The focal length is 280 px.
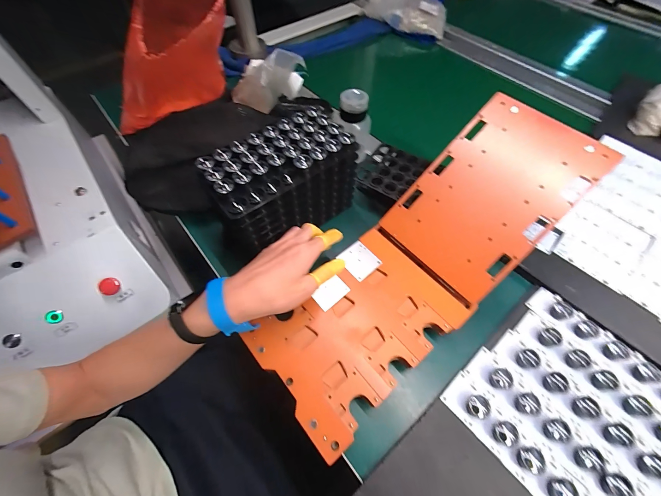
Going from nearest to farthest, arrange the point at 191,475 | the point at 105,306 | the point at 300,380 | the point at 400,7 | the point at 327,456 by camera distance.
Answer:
the point at 327,456
the point at 300,380
the point at 191,475
the point at 105,306
the point at 400,7

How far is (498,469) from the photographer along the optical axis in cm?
29.1

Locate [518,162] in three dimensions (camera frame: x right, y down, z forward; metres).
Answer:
(0.234, -0.106, 0.351)

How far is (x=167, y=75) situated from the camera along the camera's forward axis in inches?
18.60

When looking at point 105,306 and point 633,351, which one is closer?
point 633,351

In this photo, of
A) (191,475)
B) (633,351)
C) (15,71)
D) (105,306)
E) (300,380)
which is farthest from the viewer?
(15,71)

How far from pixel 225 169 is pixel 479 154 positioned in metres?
0.323

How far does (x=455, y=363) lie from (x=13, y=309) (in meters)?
0.646

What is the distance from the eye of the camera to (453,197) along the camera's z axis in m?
0.372

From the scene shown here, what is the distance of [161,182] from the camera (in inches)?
18.92

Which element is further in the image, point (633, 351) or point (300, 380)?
point (633, 351)

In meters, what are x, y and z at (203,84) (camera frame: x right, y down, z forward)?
(-0.258, -0.334, 0.577)

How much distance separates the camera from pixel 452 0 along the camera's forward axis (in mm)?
957

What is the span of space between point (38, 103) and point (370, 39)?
0.790 m

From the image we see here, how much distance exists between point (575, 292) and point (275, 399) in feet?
1.664

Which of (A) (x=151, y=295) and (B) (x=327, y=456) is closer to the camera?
(B) (x=327, y=456)

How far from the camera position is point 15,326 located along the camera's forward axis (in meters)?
0.435

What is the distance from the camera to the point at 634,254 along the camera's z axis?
41.2 cm

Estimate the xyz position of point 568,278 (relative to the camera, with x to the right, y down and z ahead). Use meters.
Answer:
(0.334, 0.042, 0.397)

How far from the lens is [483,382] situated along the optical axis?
1.097ft

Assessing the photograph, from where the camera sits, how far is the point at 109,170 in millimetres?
754

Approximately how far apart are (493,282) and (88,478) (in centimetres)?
56.5

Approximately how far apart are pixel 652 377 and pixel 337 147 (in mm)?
458
